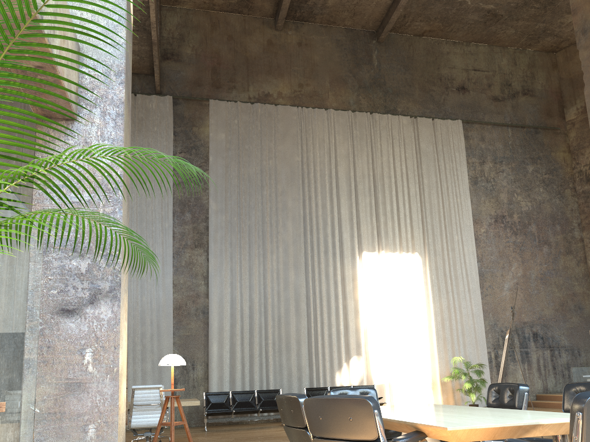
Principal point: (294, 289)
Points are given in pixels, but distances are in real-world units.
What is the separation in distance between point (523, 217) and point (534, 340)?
3.82 metres

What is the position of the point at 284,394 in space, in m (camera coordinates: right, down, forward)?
(-0.09, 0.89, 4.27)

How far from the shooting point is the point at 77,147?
4.39 metres

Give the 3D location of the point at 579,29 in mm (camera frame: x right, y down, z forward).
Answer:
(4188, -3839, 7458)

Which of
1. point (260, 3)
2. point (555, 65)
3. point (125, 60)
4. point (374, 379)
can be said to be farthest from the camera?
point (555, 65)

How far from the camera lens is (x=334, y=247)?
13832 mm

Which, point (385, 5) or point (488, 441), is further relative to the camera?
point (385, 5)

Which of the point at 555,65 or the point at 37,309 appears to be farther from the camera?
the point at 37,309

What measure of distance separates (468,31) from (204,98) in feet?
28.3

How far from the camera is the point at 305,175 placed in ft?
45.9

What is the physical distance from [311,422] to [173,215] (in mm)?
10739

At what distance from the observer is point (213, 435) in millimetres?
10096

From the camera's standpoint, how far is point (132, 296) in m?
12.4

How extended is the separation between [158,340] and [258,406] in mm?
2961

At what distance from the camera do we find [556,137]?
16.5 metres

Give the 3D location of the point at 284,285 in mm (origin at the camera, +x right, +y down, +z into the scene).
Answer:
(-281, -111, 13349)

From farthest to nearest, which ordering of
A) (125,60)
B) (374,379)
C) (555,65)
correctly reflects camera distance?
(555,65) > (374,379) > (125,60)

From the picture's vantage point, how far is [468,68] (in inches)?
638

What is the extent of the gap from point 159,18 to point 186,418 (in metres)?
10.7

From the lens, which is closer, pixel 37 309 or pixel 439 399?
pixel 439 399

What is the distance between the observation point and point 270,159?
45.7 ft

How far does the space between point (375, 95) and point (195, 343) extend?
908cm

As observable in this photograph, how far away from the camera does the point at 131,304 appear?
40.6 ft
